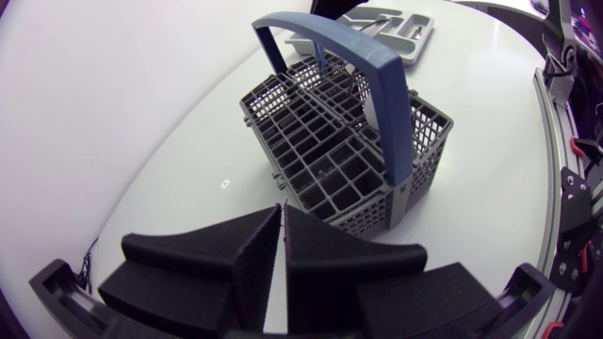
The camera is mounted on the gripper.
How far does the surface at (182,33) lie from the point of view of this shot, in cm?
53.0 cm
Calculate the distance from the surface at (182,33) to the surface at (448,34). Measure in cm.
78.8 cm
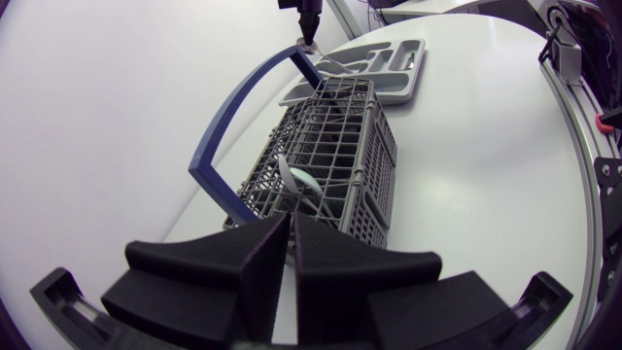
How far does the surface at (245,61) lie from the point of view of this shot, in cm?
77.5 cm
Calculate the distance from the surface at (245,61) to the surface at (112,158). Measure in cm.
58.9 cm
